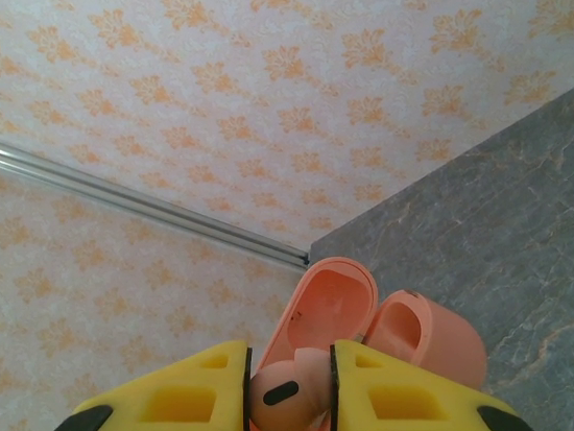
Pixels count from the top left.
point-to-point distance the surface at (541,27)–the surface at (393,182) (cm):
30.0
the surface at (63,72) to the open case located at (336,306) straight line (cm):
56.0
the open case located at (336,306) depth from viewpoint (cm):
11.3
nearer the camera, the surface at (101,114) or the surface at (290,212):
surface at (101,114)
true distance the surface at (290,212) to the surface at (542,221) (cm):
43.6
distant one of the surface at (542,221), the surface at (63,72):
surface at (63,72)
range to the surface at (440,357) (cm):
9.4
